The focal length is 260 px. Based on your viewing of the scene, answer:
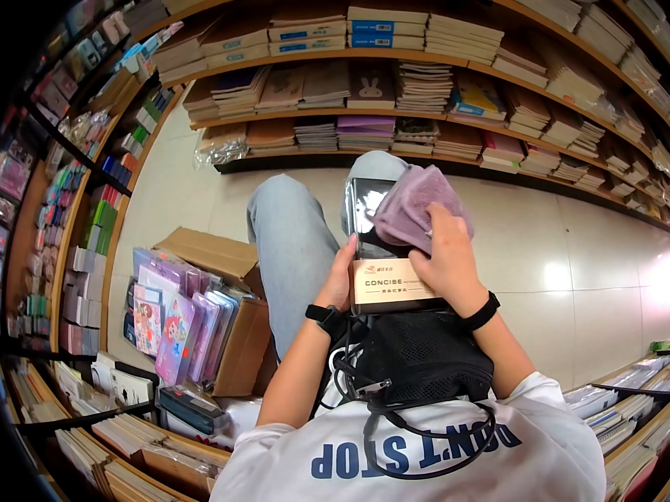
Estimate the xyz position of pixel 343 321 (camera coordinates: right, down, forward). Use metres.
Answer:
(0.012, 0.107, 0.381)

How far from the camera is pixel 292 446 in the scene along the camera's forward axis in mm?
228

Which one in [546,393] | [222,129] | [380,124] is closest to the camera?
[546,393]

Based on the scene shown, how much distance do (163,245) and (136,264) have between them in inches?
5.53

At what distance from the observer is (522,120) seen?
0.60 metres

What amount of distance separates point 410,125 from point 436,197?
1.846ft

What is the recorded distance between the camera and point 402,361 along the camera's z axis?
274mm

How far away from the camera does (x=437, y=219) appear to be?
1.073ft

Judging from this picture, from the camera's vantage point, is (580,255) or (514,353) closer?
(514,353)

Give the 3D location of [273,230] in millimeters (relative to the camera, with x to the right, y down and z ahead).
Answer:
(-104, -35, 421)

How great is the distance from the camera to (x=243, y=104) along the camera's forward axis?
26.83 inches

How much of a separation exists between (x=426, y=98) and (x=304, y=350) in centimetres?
72.8

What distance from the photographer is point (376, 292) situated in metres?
0.36

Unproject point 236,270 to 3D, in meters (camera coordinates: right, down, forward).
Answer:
(-0.262, 0.049, 0.646)

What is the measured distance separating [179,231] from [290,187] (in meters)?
0.58

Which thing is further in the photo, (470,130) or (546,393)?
(470,130)

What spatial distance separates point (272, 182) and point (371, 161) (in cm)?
18.5

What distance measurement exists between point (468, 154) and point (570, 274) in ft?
2.40

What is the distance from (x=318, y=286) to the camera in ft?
1.34

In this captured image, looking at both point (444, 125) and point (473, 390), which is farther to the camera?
point (444, 125)

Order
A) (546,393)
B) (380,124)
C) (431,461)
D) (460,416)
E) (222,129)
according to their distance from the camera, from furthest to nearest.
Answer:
(222,129) → (380,124) → (546,393) → (460,416) → (431,461)

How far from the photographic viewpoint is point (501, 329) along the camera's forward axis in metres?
0.28

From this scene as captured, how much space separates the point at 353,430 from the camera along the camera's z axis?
22.0cm
